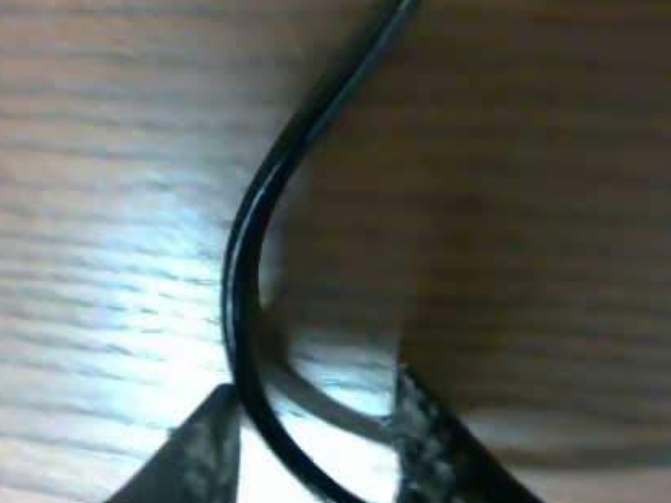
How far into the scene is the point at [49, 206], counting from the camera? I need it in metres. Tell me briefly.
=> Somewhere near 0.090 m.
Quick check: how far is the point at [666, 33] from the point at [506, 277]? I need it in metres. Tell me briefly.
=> Just about 0.041 m.
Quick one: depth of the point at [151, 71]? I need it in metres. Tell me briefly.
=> It's 0.081 m away.
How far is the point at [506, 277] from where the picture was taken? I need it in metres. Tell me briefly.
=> It's about 0.088 m away.
